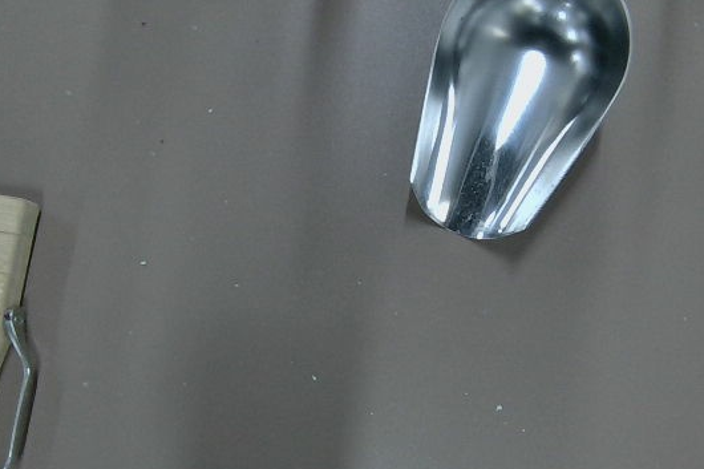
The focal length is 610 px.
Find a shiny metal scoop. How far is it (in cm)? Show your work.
Position in the image: (530, 60)
Edge pixels: (432, 68), (604, 112)
Span in the image = sqrt((604 - 432)^2 + (112 - 68)^2) = 178 px
True span ≈ 9.2 cm
Distance from the camera = focal length * true span / span in the image = 610 * 9.2 / 178 = 31.5 cm
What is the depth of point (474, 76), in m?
0.325
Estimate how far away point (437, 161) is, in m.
0.329
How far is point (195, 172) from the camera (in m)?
0.355
